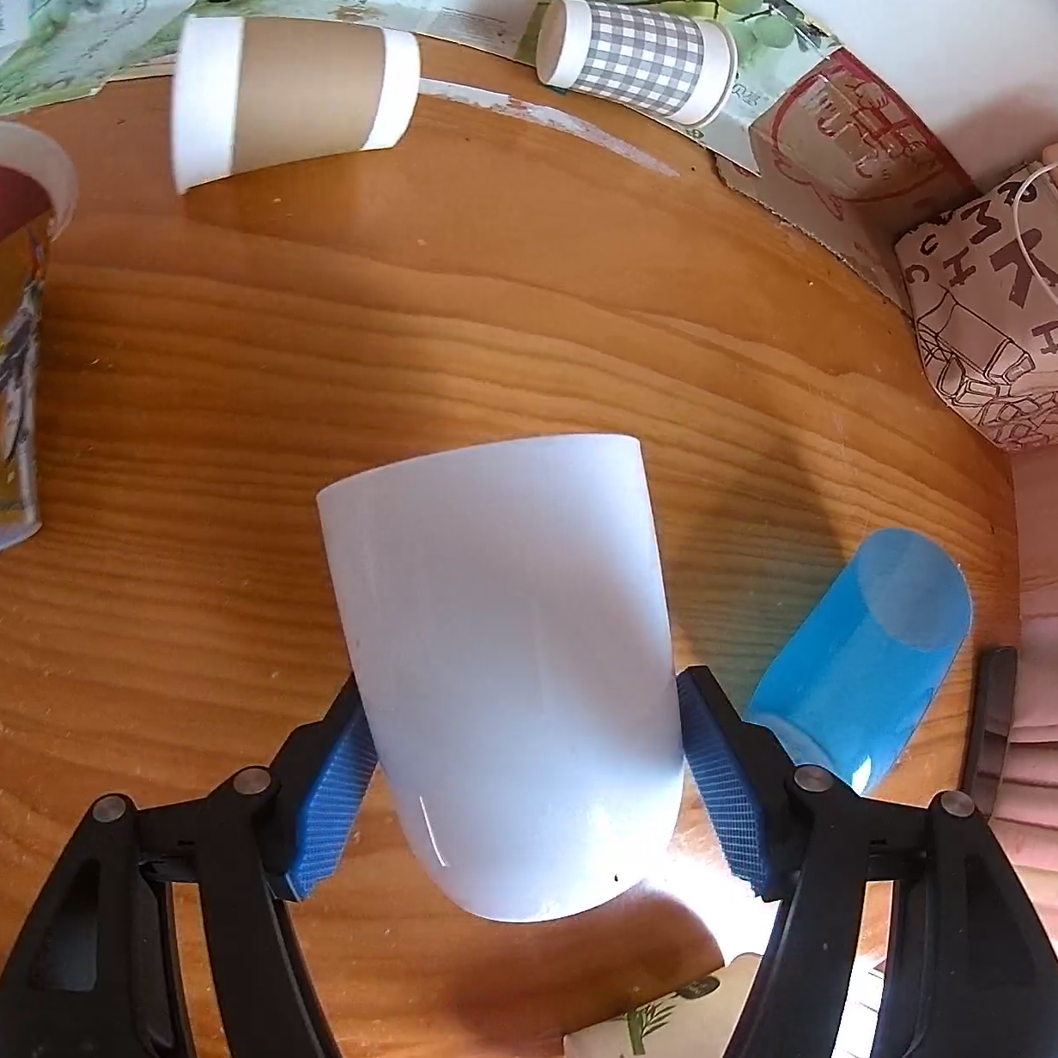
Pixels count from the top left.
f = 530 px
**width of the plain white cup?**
Roughly 5.6 cm

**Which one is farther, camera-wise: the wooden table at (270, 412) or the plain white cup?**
The wooden table

